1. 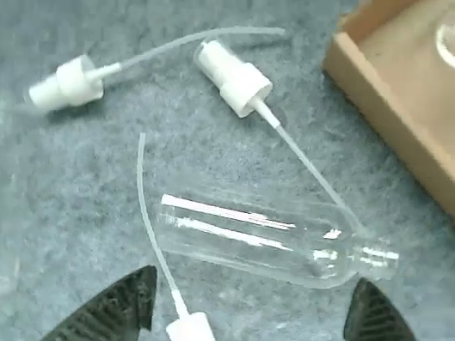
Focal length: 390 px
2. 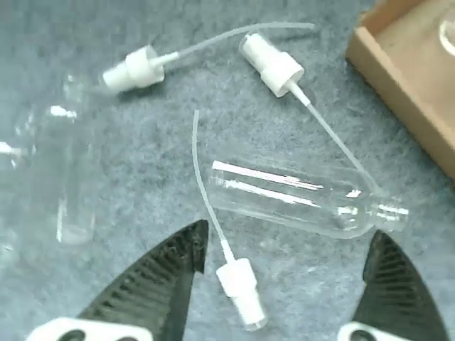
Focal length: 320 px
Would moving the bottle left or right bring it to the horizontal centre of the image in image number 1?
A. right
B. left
B. left
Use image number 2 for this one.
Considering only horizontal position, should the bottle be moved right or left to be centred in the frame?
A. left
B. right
A. left
